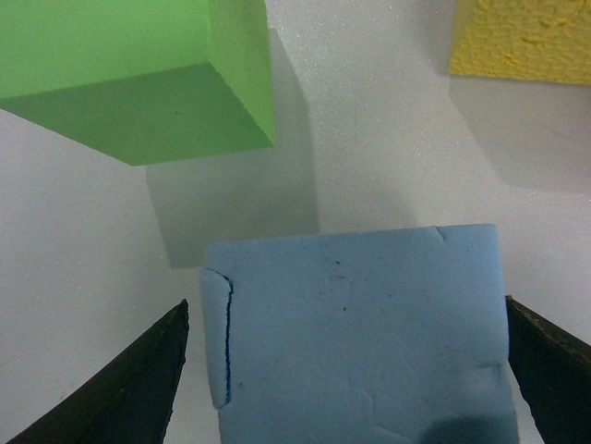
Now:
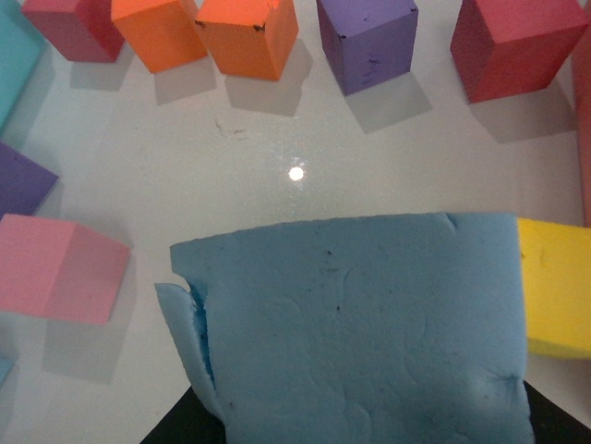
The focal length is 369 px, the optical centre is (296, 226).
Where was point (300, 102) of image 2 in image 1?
out of view
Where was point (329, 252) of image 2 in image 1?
moved
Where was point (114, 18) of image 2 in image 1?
out of view
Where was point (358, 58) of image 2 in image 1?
out of view
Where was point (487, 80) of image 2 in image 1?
out of view
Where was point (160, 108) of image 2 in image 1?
out of view
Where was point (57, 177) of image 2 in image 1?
out of view
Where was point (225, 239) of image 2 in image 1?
moved
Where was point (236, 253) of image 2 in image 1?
moved
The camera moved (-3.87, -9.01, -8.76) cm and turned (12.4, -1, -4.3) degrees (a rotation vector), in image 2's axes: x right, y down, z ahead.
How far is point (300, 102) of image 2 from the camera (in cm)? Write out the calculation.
Match in image 1: out of view, so can't triangulate
Depth: about 32.4 cm
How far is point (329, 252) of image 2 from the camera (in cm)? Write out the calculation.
Match in image 1: it moved, so can't triangulate
Depth: about 6.3 cm
